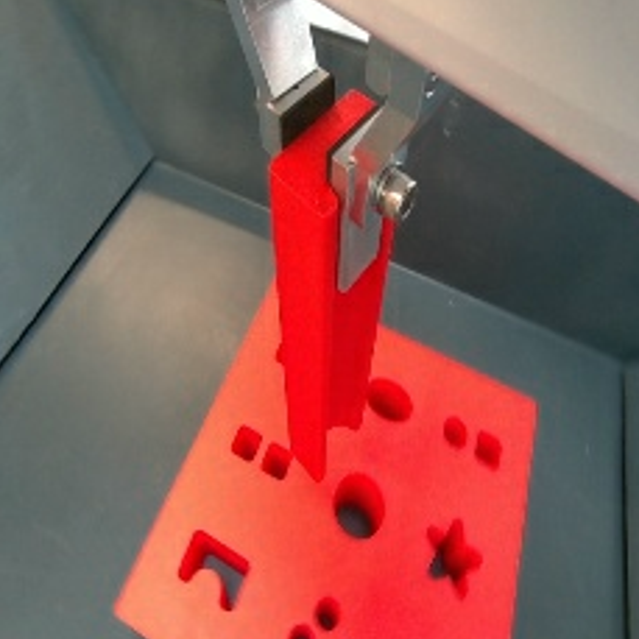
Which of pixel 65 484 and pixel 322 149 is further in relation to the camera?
pixel 65 484

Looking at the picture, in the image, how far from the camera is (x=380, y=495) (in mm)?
307

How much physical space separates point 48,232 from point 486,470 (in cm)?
43.0

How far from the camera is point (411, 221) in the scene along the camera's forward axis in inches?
17.41

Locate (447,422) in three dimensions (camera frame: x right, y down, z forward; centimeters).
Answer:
(9.8, 6.0, 33.7)

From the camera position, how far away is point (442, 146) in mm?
399

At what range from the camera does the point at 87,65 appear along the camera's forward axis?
47.3 cm

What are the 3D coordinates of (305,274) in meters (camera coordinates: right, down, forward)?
(-0.004, -0.010, 0.137)

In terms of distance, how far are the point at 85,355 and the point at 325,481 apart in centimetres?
24.6

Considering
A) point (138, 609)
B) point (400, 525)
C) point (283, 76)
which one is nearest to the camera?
point (283, 76)

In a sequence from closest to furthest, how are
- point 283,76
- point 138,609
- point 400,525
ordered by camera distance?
point 283,76, point 138,609, point 400,525

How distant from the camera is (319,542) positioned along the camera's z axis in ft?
0.94

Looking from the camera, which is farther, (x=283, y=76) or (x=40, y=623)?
(x=40, y=623)

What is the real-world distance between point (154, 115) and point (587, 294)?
0.47 metres

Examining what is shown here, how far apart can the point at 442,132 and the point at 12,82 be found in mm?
413

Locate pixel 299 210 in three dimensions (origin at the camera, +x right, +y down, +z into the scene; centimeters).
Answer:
(-0.6, -2.3, 12.3)

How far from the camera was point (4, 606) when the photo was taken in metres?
0.30

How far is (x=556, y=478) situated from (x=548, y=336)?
4.47 inches

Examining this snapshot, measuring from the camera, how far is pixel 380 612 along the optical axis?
27.1cm

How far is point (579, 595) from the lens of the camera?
331mm

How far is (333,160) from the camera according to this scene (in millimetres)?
118

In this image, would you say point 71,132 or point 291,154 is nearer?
point 291,154

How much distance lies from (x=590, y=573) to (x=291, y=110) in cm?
36.1
